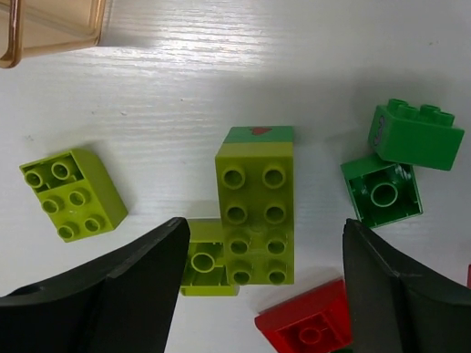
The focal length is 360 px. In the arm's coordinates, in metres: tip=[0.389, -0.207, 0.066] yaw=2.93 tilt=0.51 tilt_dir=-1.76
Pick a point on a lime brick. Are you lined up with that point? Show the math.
Lime brick: pixel (73, 186)
Going straight down, the gripper lands at: (258, 223)
Offset right in the picture ≈ -0.097 m
Offset up in the picture ≈ 0.003 m
Picture right, in the arm's axes = (cos(yaw), sin(yaw)) = (cos(2.93), sin(2.93)) = (-0.978, 0.210)
Picture up, in the arm's axes = (-sin(yaw), cos(yaw)) = (-0.210, -0.978)
Move = offset right · picture right + offset up · picture up = -0.097 · (-0.978, 0.210) + 0.003 · (-0.210, -0.978) = (0.094, -0.023) m
Goal = tip + move = (0.389, -0.207) + (0.094, -0.023) = (0.483, -0.230) m
Distance to move = √(0.094² + (-0.023)²) = 0.097 m
Lined up (within 0.02 m)? 0.097 ≥ 0.02, so no
